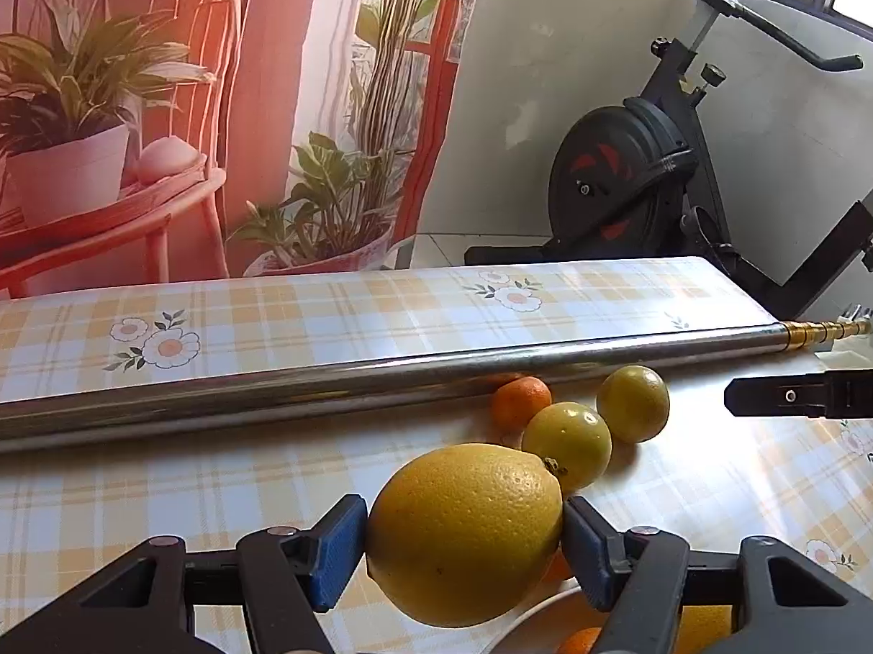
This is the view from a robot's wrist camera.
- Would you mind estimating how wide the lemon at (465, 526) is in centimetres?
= 4.9
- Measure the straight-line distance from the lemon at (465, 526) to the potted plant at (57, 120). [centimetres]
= 52.3
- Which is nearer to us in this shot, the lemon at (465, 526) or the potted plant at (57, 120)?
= lemon
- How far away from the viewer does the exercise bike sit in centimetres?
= 111.6
